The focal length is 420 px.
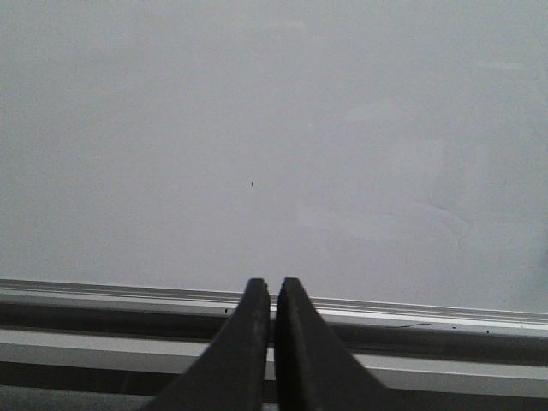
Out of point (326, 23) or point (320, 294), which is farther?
point (320, 294)

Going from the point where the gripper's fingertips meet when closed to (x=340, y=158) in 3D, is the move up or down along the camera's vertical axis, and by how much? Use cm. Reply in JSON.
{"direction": "up", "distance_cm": 5.2}

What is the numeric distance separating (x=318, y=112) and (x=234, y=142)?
0.182ft

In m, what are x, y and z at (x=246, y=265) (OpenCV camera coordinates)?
(-0.020, 0.054, 0.296)

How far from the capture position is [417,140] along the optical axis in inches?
10.33

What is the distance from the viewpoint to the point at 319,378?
0.068 meters

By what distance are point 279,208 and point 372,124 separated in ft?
0.263

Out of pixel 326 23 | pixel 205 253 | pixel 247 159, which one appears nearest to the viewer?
pixel 326 23

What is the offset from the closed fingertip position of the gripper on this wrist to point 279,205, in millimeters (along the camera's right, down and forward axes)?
(4, -22, 163)

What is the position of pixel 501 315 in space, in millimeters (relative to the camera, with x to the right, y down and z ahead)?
(164, 92, 308)

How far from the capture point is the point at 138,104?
25.7cm

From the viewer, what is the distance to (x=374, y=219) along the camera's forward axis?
0.282 metres

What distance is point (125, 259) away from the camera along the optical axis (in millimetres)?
295

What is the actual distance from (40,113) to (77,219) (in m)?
0.072

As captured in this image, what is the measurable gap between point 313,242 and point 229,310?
0.081m

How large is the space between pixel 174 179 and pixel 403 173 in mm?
148

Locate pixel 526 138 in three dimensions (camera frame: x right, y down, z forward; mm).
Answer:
(154, -31, 261)

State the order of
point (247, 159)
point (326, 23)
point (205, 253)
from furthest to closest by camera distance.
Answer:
1. point (205, 253)
2. point (247, 159)
3. point (326, 23)

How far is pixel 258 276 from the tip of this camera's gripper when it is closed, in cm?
18.6

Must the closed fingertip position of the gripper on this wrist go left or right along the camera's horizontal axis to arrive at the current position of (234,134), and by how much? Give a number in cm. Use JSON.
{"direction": "left", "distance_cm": 2.5}

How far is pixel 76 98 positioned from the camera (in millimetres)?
256

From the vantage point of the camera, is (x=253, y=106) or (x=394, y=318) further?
(x=394, y=318)

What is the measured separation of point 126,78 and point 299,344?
0.712ft

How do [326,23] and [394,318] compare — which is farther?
[394,318]

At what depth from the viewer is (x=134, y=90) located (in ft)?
0.832

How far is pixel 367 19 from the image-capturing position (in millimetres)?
238

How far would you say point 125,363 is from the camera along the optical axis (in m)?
0.329
